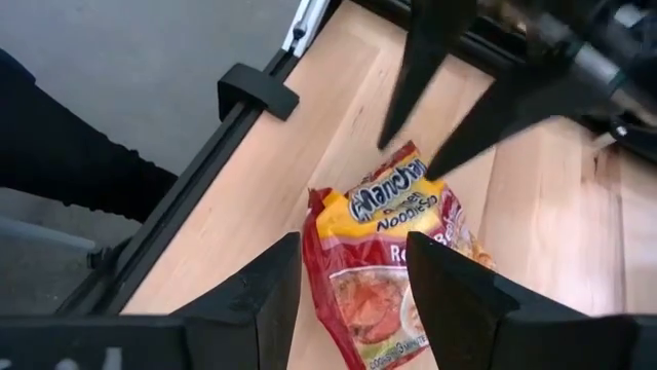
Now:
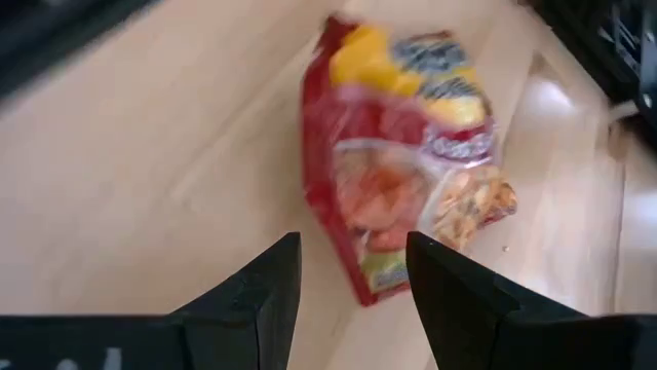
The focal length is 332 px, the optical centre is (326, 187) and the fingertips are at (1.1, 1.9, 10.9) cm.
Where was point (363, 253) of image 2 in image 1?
[361, 346]
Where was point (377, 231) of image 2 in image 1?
[370, 327]
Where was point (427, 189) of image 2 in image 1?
[400, 290]
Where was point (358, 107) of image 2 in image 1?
[339, 250]
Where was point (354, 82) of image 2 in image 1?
[332, 236]
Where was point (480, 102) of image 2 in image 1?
[437, 208]
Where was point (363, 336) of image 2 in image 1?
out of view
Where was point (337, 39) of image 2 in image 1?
[318, 201]
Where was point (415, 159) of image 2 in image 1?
[385, 273]
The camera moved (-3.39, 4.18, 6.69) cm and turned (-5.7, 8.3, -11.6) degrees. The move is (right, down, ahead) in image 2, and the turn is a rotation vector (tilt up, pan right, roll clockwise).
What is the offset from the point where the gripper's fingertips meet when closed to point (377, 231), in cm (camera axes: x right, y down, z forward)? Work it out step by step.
Same point in image 1: (370, 327)
Lens distortion: small
Corrected for the turn = (370, 327) rotated by (5.7, -8.3, 11.6) degrees = (297, 290)
Parallax in x = 297 − 377 = -80 px
Pixels from centre = 297 − 326 = -29 px
Depth = (focal length × move right − pixels from centre × move ahead) ÷ parallax = (332 × (-3.39) − (-29) × 6.69) ÷ (-80) = (-1125.48 − (-194.01)) ÷ (-80) = -931.47 ÷ (-80) = 11.6 cm
Right of the camera = (x − centre x) × depth ÷ focal length = (377 − 326) × 11.6 ÷ 332 = 1.8 cm
Down from the camera = (y − centre y) × depth ÷ focal length = (231 − 187) × 11.6 ÷ 332 = 1.5 cm
From the fingertips = (right, down, depth) − fingertips = (1.8, 1.5, 11.6) − (1.1, 1.9, 10.9) = (0.7, -0.4, 0.7) cm
Is that point where the fingertips would close? maybe
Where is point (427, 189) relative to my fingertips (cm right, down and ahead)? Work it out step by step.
Same point in image 1: (400, 290)
Lens distortion: small
Corrected for the turn = (400, 290) rotated by (5.7, -8.3, 11.6) degrees = (332, 261)
Parallax in x = 332 − 427 = -95 px
Pixels from centre = 332 − 326 = 6 px
Depth = (focal length × move right − pixels from centre × move ahead) ÷ parallax = (332 × (-3.39) − 6 × 6.69) ÷ (-95) = (-1125.48 − 40.14) ÷ (-95) = -1165.62 ÷ (-95) = 12.3 cm
Right of the camera = (x − centre x) × depth ÷ focal length = (427 − 326) × 12.3 ÷ 332 = 3.7 cm
Down from the camera = (y − centre y) × depth ÷ focal length = (189 − 187) × 12.3 ÷ 332 = 0.1 cm
From the fingertips = (right, down, depth) − fingertips = (3.7, 0.1, 12.3) − (1.1, 1.9, 10.9) = (2.6, -1.8, 1.4) cm
Is that point where the fingertips would close? no
